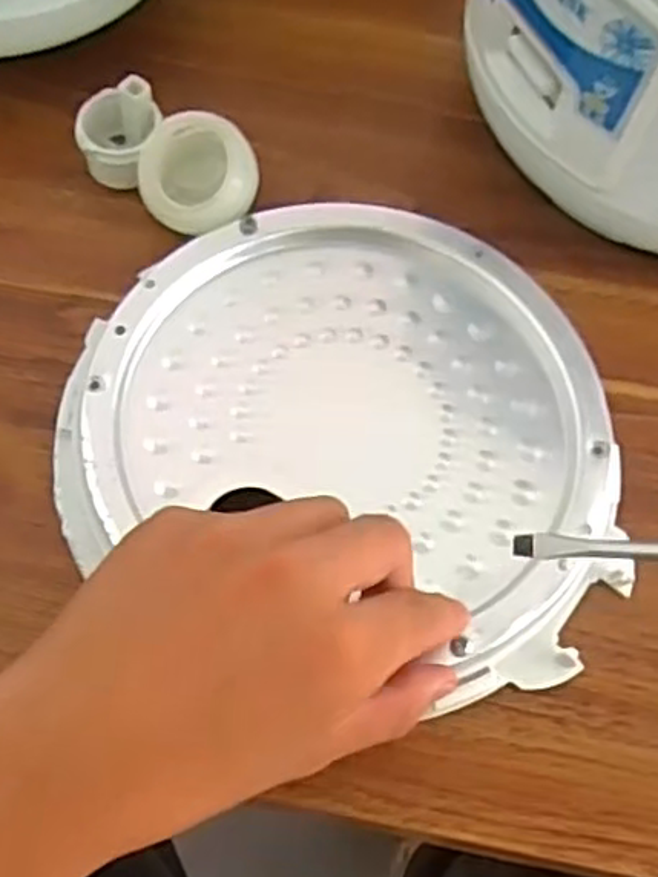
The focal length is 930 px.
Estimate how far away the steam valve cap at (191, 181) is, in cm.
36.4
